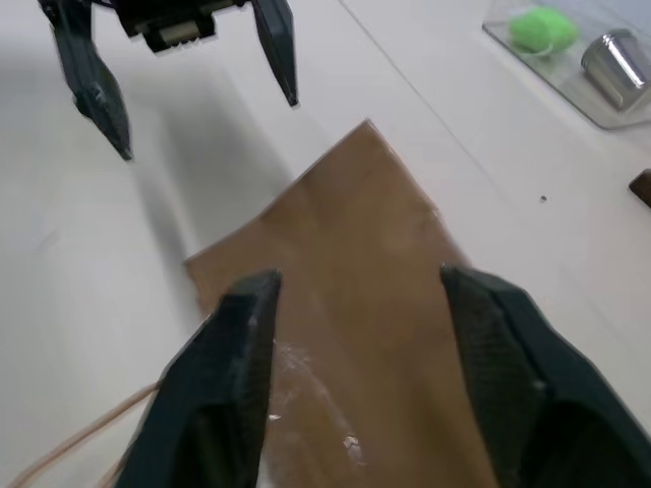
The depth at the point at (x=244, y=471) is 2.7 inches.
Along the camera's viewing axis, the point at (x=251, y=292) is 3.2 inches out.
The camera sees the point at (x=453, y=157) at a depth of 14.9 inches.
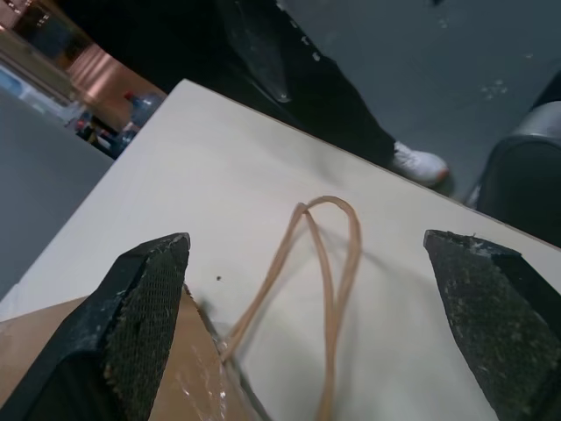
The depth at the point at (x=373, y=188) is 7.3 inches.
Along the camera's viewing axis, the point at (x=385, y=255) is 6.4 inches out.
The camera sees the point at (x=325, y=342) at a depth of 6.2 inches.
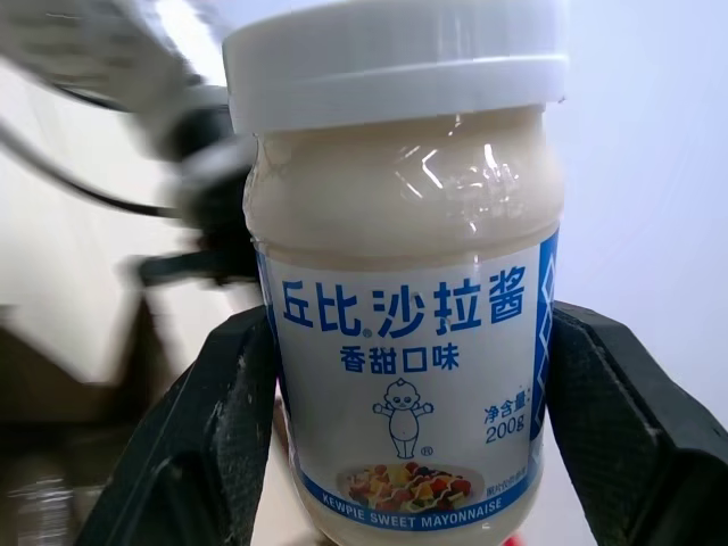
The depth at the point at (x=612, y=389) is 2.6 inches.
Along the camera's viewing axis, the point at (x=298, y=83) is 2.4 inches out.
The camera sees the point at (x=519, y=286) at a depth of 2.7 inches.
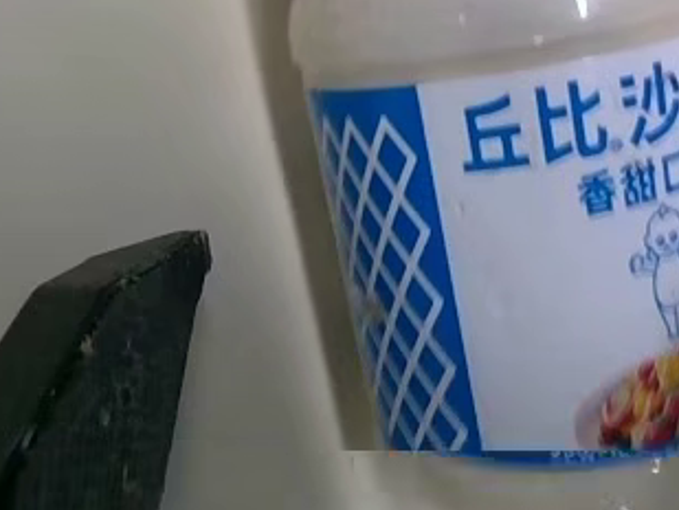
The depth at the point at (x=565, y=346) is 3.7 inches.
Along the camera's viewing axis, the point at (x=458, y=484) is 4.1 inches out.
The camera sees the point at (x=212, y=146) at a depth of 4.4 inches.
